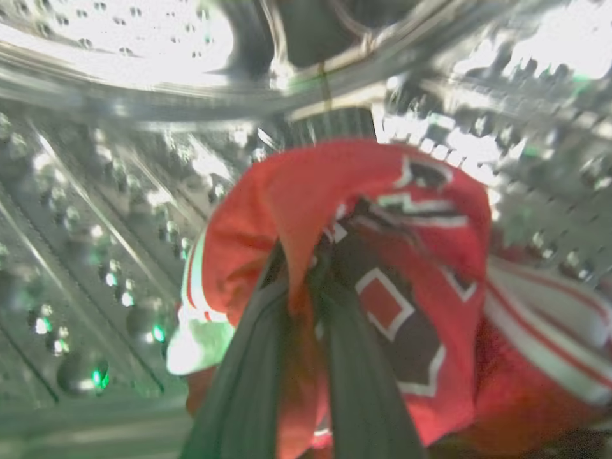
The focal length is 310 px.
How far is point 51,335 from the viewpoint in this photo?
0.690 feet

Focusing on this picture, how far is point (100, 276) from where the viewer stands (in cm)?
22.9

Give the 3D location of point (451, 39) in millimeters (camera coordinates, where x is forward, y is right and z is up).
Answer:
(235, 113, 148)

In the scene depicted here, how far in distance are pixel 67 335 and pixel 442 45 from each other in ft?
1.140

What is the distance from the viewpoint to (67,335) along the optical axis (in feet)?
0.701

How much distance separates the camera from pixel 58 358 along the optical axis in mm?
208

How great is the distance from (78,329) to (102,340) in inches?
0.71

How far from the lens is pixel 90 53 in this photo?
25.2cm

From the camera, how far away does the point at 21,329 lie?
0.204m

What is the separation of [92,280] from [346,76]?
0.852ft

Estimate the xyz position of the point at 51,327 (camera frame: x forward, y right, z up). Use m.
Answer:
(0.212, -0.171, -0.066)

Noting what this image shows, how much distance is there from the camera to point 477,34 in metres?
0.221

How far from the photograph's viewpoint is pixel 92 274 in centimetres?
22.9

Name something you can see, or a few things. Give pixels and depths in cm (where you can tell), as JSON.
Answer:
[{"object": "shiny steel drum", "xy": [65, 242], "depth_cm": 22.4}, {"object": "clothes", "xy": [417, 306]}]
